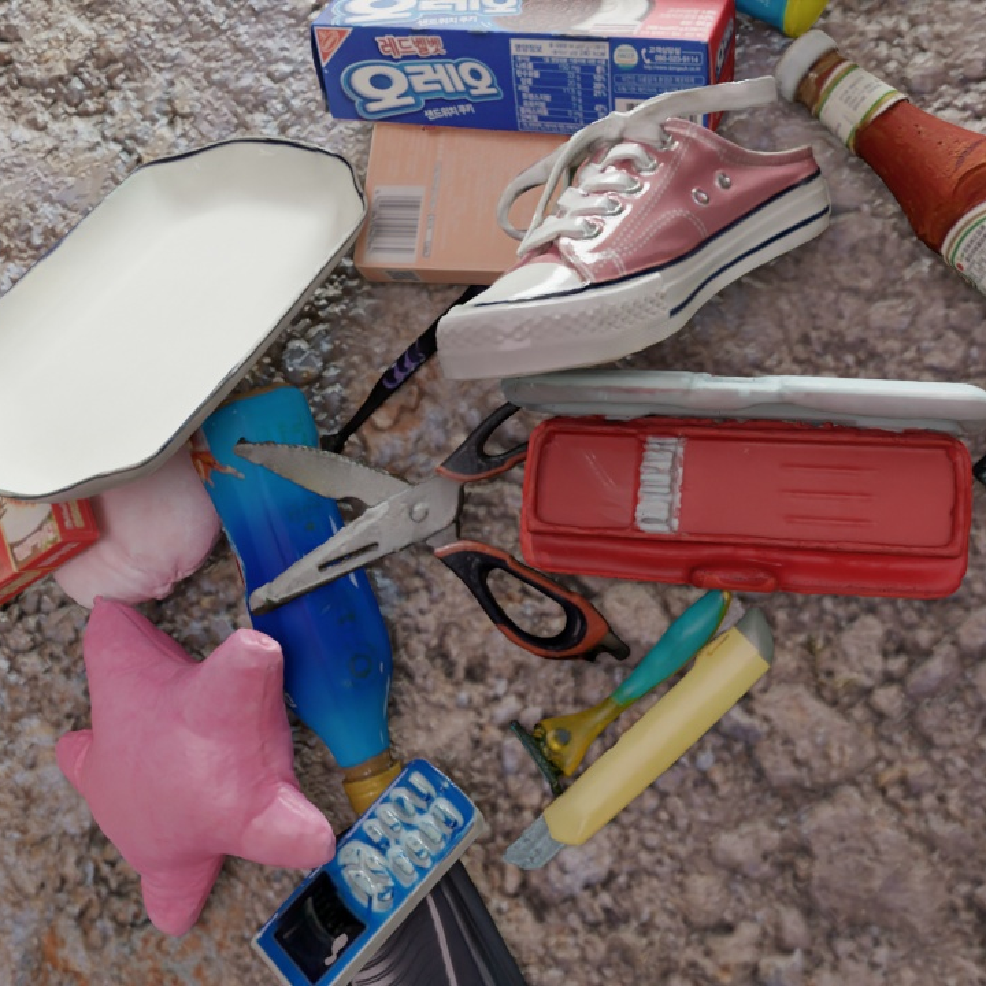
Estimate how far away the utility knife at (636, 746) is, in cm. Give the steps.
Edges: (769, 625), (524, 870)
True span across the view ~ 17.0 cm
Apparent span = sqrt((769 - 524)**2 + (870 - 625)**2) = 346 px
Focal length ~ 1260 px
Depth = focal length * true span / apparent span = 1260 * 17.0 / 346 = 61.9 cm
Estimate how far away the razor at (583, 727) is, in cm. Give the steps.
Edges: (725, 591), (542, 777)
True span across the view ~ 12.7 cm
Apparent span = sqrt((725 - 542)**2 + (777 - 591)**2) = 261 px
Depth = focal length * true span / apparent span = 1260 * 12.7 / 261 = 61.3 cm
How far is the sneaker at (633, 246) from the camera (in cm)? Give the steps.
Edges: (437, 350), (811, 149)
True span across the view ~ 18.4 cm
Apparent span = sqrt((811 - 437)**2 + (350 - 149)**2) = 425 px
Depth = focal length * true span / apparent span = 1260 * 18.4 / 425 = 54.6 cm
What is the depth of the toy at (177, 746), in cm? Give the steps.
Edges: (116, 600), (246, 859)
True span across the view ~ 14.6 cm
Apparent span = sqrt((246 - 116)**2 + (859 - 600)**2) = 290 px
Depth = focal length * true span / apparent span = 1260 * 14.6 / 290 = 63.4 cm
